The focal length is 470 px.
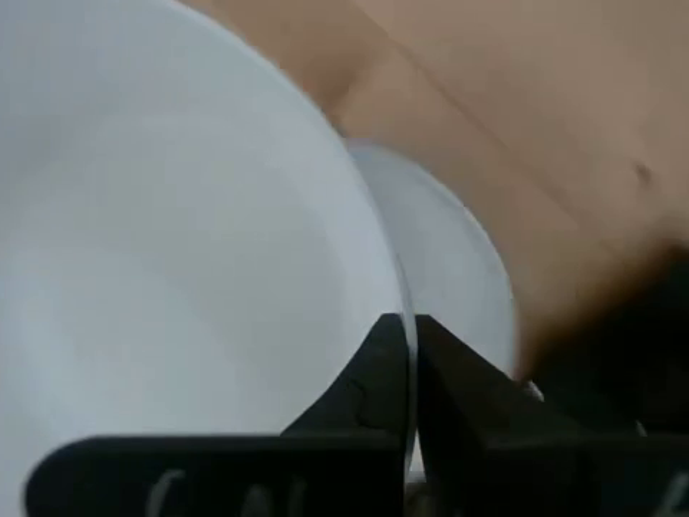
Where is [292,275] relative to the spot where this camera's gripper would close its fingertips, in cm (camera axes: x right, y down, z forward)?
(-3.3, -1.4, 3.1)

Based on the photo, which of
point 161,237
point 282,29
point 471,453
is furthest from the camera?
point 282,29

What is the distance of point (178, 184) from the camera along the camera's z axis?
0.140 metres

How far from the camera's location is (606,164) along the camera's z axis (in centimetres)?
21.2

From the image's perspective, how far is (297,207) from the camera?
13.3 cm

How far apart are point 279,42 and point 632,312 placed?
0.712ft

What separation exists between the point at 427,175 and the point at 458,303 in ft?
0.233

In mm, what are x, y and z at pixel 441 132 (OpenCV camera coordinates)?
(48, -62, 226)

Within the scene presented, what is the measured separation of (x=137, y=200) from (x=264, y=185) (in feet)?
0.136

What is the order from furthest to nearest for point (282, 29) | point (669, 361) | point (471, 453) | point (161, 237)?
point (282, 29) > point (669, 361) > point (161, 237) > point (471, 453)

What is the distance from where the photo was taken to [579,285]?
0.232 meters

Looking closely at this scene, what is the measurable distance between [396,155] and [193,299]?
131 mm

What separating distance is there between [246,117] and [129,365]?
8.9 cm

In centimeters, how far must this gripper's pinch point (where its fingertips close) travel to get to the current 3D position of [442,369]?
3.2

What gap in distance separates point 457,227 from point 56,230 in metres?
0.173

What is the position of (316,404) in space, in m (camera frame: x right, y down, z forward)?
(-0.004, 0.020, 0.065)

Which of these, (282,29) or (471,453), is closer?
(471,453)

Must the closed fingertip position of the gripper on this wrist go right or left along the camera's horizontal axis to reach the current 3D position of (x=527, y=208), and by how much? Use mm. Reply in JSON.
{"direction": "right", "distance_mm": 75}

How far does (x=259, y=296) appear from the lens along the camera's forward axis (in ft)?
0.471

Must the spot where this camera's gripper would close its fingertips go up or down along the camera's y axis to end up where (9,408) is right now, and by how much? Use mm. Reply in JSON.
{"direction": "down", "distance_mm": 29}

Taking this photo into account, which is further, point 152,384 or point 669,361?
point 669,361

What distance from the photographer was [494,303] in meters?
0.244

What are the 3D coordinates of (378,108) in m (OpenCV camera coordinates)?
(0.017, -0.075, 0.230)

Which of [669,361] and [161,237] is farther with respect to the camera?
[669,361]

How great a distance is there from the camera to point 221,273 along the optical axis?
14.5 centimetres

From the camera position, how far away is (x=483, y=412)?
0.062m

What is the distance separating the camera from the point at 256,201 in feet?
0.447
